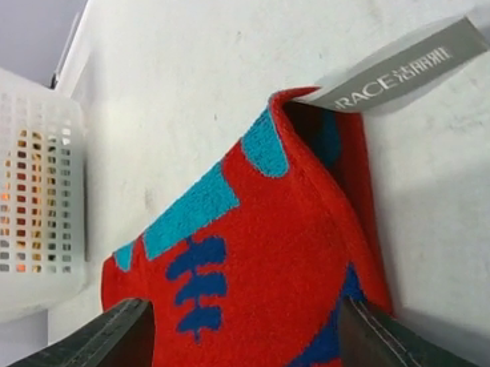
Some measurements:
Right now, the basket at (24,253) is thirty-seven centimetres from the gripper tips.
